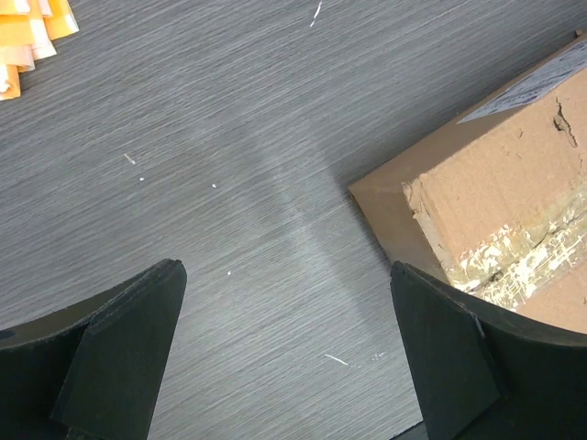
At what distance from the camera does the spot at (128, 151) appear?

0.278 meters.

Depth to the spot at (535, 407), please.

0.064 meters.

Going by depth from the camera, is the spot at (388, 117) the nearer one relative to the spot at (462, 286)? Yes or no?

No.

What is the depth value of the spot at (210, 319)?

0.302 meters.

how far is the spot at (210, 319) from the spot at (462, 286) in real life

0.197 meters.

I'm trying to figure out if the spot at (333, 346) or the spot at (65, 216) is closer to the camera. Which?

The spot at (65, 216).

distance from the spot at (65, 216) to the spot at (128, 151)?

0.070 meters.

Quick check: how far is the spot at (535, 407) from the spot at (388, 117)?

0.272 meters.

